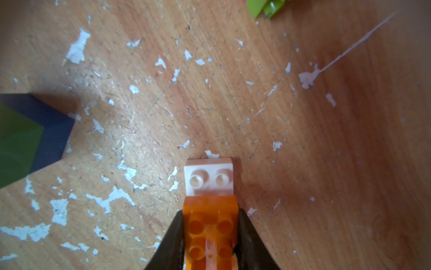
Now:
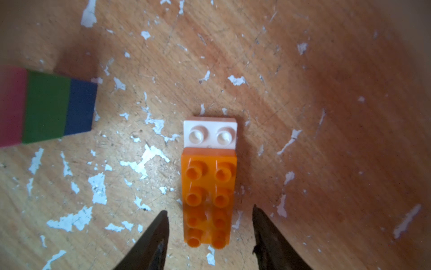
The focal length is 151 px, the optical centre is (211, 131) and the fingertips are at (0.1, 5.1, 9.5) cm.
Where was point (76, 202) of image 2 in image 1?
[35, 218]
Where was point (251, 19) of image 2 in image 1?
[239, 107]
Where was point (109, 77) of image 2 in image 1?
[88, 117]
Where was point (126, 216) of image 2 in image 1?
[83, 240]
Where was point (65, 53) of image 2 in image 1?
[44, 80]
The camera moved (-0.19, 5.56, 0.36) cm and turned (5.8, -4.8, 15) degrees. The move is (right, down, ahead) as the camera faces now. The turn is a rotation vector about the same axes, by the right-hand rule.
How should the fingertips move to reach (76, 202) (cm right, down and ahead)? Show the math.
Same point in image 1: (35, 218)
Lens distortion: small
With the camera's turn undone = (35, 218) rotated by (-5.8, 4.8, -15) degrees = (79, 273)
Shift in y = 273 - 202 = 71 px
Pixels from centre = 273 - 131 = 142 px
Depth = (focal length · move down - pixels from centre · move ahead) / shift = (151 · 5.56 - 142 · 0.36) / 71 = (839.56 - 51.12) / 71 = 788.44 / 71 = 11.1 cm
Right of the camera ≈ -9.9 cm
Down from the camera ≈ 4.9 cm
Offset = (right, down, depth) - fingertips = (-9.9, 4.9, 11.1) - (0.1, 5.1, 9.5) = (-10.0, -0.2, 1.6) cm
If I closed now, would that point be between the fingertips? no
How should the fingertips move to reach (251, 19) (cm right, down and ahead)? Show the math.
Same point in image 1: (239, 107)
Lens distortion: small
With the camera's turn undone = (239, 107) rotated by (-5.8, 4.8, -15) degrees = (246, 114)
Shift in y = 114 - 19 = 95 px
Pixels from centre = 114 - 131 = -17 px
Depth = (focal length · move down - pixels from centre · move ahead) / shift = (151 · 5.56 - (-17) · 0.36) / 95 = (839.56 - (-6.12)) / 95 = 845.68 / 95 = 8.9 cm
Right of the camera ≈ 2.4 cm
Down from the camera ≈ -6.2 cm
Offset = (right, down, depth) - fingertips = (2.4, -6.2, 8.9) - (0.1, 5.1, 9.5) = (2.3, -11.3, -0.6) cm
If I closed now, would that point be between the fingertips? no
